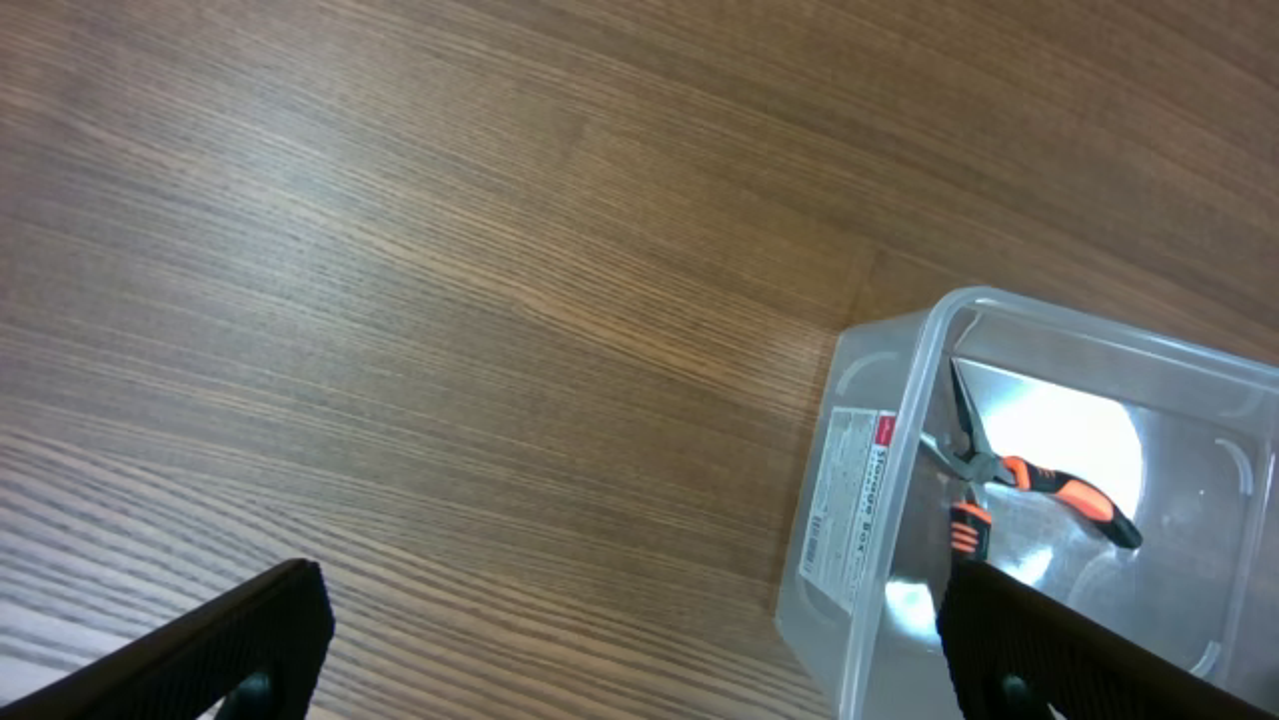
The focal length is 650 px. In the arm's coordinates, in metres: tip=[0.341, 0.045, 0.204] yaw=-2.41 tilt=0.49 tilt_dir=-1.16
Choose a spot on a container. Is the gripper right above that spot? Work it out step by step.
Container: at (1122, 407)
Going straight down, the gripper lands at: (562, 437)
Error right in the picture ≈ 0.314 m
Error up in the picture ≈ 0.015 m
Picture right, in the arm's axes = (cos(yaw), sin(yaw)) = (cos(-2.41), sin(-2.41)) = (-0.744, -0.668)
Picture up, in the arm's axes = (-sin(yaw), cos(yaw)) = (0.668, -0.744)
Move = error right × picture right + error up × picture up = 0.314 × (-0.744, -0.668) + 0.015 × (0.668, -0.744) = (-0.224, -0.221) m
Goal = tip + move = (0.341, 0.045) + (-0.224, -0.221) = (0.117, -0.176) m
Distance to move = √((-0.224)² + (-0.221)²) = 0.315 m
Lined up (within 0.02 m)? 0.315 ≥ 0.02, so no
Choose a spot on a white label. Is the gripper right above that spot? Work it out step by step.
White label: at (860, 431)
Going straight down, the gripper lands at: (562, 437)
Error right in the picture ≈ 0.123 m
Error up in the picture ≈ 0.008 m
Picture right, in the arm's axes = (cos(yaw), sin(yaw)) = (cos(-2.41), sin(-2.41)) = (-0.744, -0.668)
Picture up, in the arm's axes = (-sin(yaw), cos(yaw)) = (0.668, -0.744)
Move = error right × picture right + error up × picture up = 0.123 × (-0.744, -0.668) + 0.008 × (0.668, -0.744) = (-0.086, -0.088) m
Goal = tip + move = (0.341, 0.045) + (-0.086, -0.088) = (0.255, -0.043) m
Distance to move = √((-0.086)² + (-0.088)²) = 0.123 m
Lined up (within 0.02 m)? 0.123 ≥ 0.02, so no
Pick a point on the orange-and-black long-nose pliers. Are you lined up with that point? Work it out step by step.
Orange-and-black long-nose pliers: at (980, 467)
Going straight down, the gripper lands at: (562, 437)
Error right in the picture ≈ 0.214 m
Error up in the picture ≈ -0.016 m
Picture right, in the arm's axes = (cos(yaw), sin(yaw)) = (cos(-2.41), sin(-2.41)) = (-0.744, -0.668)
Picture up, in the arm's axes = (-sin(yaw), cos(yaw)) = (0.668, -0.744)
Move = error right × picture right + error up × picture up = 0.214 × (-0.744, -0.668) + (-0.016) × (0.668, -0.744) = (-0.170, -0.131) m
Goal = tip + move = (0.341, 0.045) + (-0.170, -0.131) = (0.171, -0.086) m
Distance to move = √((-0.170)² + (-0.131)²) = 0.215 m
Lined up (within 0.02 m)? 0.215 ≥ 0.02, so no
